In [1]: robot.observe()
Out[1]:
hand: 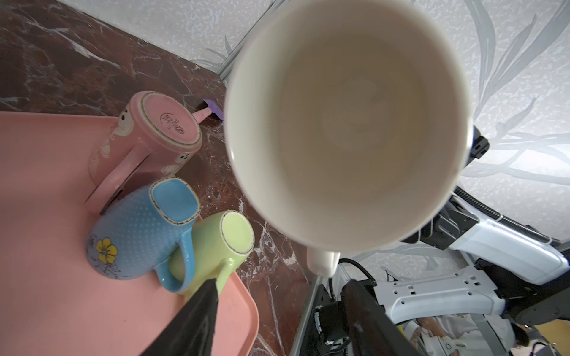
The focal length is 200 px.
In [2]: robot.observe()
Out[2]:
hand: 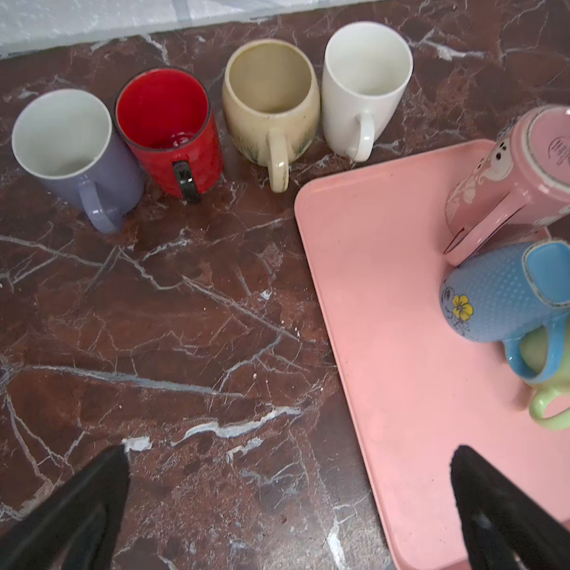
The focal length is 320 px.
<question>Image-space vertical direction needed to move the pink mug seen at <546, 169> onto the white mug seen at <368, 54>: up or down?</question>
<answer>up</answer>
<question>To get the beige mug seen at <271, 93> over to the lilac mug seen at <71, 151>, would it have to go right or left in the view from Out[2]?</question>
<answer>left</answer>
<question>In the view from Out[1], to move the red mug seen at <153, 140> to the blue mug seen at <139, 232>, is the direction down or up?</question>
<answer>down</answer>
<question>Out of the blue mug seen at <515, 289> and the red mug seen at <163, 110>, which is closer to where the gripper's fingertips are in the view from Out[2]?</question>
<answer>the blue mug</answer>
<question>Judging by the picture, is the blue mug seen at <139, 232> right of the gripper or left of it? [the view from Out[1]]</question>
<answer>left</answer>
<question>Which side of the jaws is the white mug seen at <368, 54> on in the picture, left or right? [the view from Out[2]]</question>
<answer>right</answer>
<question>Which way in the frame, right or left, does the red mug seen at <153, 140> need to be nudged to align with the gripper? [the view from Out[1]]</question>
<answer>right</answer>
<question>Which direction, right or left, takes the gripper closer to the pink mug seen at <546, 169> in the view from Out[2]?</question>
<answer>right</answer>
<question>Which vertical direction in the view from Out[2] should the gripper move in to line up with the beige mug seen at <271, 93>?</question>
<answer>up</answer>
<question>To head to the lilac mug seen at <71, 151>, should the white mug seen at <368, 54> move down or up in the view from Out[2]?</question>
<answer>down</answer>
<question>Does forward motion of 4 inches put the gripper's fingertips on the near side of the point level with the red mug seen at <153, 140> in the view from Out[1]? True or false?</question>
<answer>true</answer>
